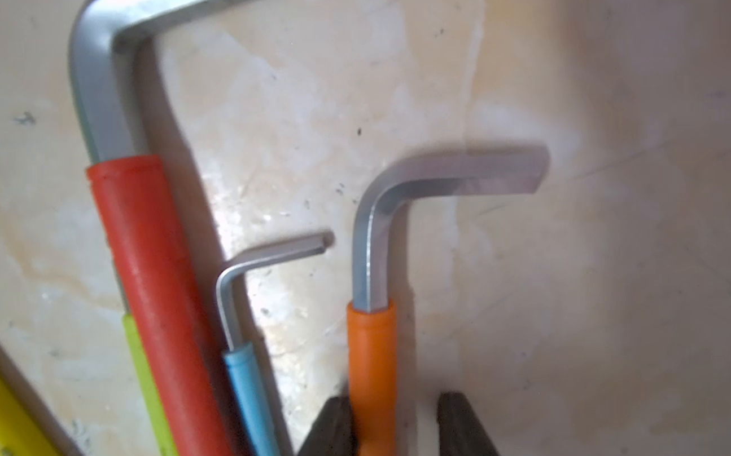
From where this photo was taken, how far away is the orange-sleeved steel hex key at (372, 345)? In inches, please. 3.3 in
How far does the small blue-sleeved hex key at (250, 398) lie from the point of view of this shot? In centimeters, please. 9.7 cm
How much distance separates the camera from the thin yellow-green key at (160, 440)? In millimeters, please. 99 mm
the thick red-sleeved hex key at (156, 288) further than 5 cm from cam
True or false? true
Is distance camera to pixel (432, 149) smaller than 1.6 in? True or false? false
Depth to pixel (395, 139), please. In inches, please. 3.4 in
